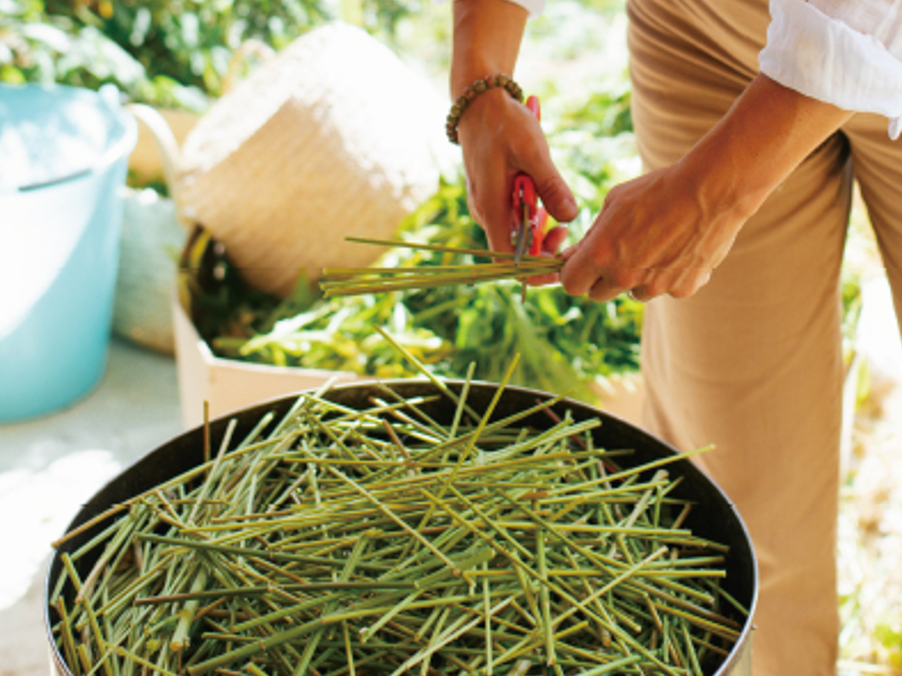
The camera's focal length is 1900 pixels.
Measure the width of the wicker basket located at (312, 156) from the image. approximately 33 cm
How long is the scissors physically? approximately 17 cm
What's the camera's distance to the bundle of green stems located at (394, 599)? approximately 138 cm
